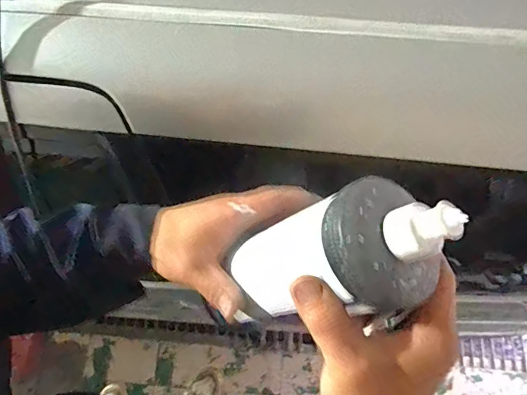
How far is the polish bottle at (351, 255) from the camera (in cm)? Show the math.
Edge pixels: (235, 249), (459, 239)
Physical size ≈ 15.9 cm
Size in pixels = √((459 - 235)² + (249 - 239)²) = 224 px
Focal length ≈ 410 px
Depth = focal length × physical size / size in pixels = 410 × 15.9 / 224 = 29.1 cm
